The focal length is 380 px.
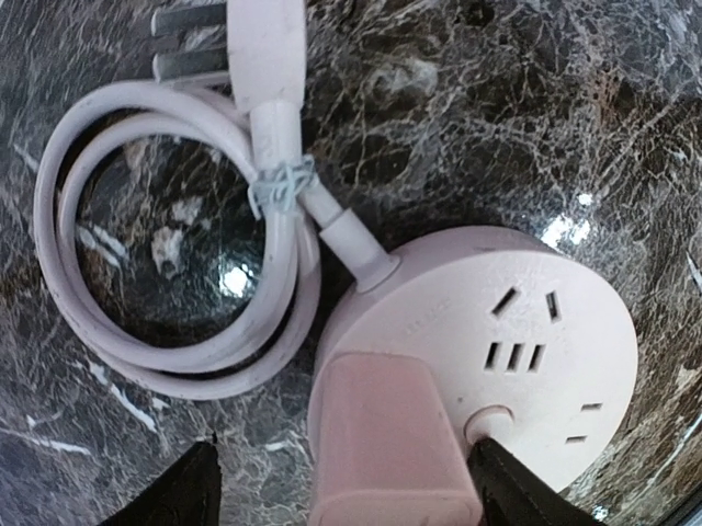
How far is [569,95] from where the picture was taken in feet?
0.306

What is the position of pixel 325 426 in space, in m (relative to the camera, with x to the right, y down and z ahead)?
(-0.003, 0.030, 0.066)

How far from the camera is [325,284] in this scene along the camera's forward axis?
112mm

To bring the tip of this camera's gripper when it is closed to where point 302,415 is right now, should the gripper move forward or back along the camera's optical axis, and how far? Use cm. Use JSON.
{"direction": "forward", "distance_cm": 3.4}

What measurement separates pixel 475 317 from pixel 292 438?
86mm

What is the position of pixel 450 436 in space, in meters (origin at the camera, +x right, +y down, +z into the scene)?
(0.020, 0.031, 0.062)

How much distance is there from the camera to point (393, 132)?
10.0 centimetres

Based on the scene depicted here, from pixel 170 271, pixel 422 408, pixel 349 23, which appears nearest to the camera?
pixel 422 408

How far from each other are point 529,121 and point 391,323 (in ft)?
0.238

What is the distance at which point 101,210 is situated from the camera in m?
0.109

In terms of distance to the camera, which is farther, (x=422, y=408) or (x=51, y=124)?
(x=51, y=124)

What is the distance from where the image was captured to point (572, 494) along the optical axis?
0.454 feet

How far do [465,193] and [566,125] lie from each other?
1.60 inches

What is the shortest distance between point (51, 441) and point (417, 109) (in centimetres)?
22.8

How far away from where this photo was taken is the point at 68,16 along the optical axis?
0.293 ft

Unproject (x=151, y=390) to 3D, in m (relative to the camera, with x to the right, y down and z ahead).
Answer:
(-0.073, 0.049, 0.128)

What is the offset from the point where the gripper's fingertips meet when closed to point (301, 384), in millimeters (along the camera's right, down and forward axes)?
(-16, -13, 30)

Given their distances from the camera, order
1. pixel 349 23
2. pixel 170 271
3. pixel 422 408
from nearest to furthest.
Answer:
pixel 422 408
pixel 349 23
pixel 170 271

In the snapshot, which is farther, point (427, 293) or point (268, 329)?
point (268, 329)

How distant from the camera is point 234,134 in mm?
82

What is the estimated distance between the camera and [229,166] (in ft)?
0.340

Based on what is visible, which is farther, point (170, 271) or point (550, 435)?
point (170, 271)

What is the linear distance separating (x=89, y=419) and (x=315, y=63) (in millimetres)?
171

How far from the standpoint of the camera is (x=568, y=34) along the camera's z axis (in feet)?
0.287

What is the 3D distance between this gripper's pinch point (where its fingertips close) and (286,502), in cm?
7.5

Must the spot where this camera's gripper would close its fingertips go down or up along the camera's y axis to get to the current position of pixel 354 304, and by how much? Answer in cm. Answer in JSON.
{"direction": "up", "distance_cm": 4.4}

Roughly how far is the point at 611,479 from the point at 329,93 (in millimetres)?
215
